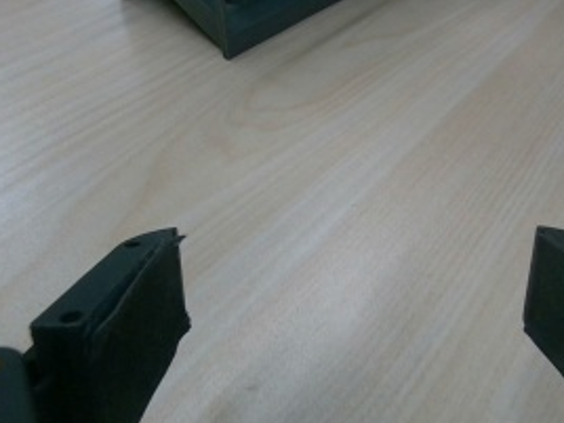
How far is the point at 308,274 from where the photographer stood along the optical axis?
0.155 m

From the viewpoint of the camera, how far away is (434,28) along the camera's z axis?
258mm

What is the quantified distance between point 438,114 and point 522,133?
39 millimetres

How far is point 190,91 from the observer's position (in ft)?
0.716

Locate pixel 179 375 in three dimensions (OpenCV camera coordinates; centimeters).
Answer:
(-2.9, 4.8, 13.4)

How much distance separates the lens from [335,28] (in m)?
0.256

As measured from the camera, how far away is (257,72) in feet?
0.749

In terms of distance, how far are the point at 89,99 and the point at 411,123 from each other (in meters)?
0.146

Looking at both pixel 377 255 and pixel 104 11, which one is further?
pixel 104 11

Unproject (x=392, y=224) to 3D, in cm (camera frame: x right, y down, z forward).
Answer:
(4.1, 0.5, 16.7)

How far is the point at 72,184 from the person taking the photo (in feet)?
0.597

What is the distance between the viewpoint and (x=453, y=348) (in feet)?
0.449

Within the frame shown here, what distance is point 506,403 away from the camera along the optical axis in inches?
4.96

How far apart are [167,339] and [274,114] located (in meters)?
0.136

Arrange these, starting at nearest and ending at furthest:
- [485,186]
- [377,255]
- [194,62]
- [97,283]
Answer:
[97,283] → [377,255] → [485,186] → [194,62]

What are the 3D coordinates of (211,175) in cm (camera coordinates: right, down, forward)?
(-2.7, -1.4, 18.4)

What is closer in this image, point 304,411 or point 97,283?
point 97,283

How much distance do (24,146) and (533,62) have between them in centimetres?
25.1

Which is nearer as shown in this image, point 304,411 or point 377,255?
point 304,411

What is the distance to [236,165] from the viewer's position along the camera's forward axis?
0.187 m

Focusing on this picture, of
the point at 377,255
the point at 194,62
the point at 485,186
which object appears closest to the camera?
the point at 377,255

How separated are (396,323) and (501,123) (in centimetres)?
11.9

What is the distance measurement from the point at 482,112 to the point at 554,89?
4.8 cm
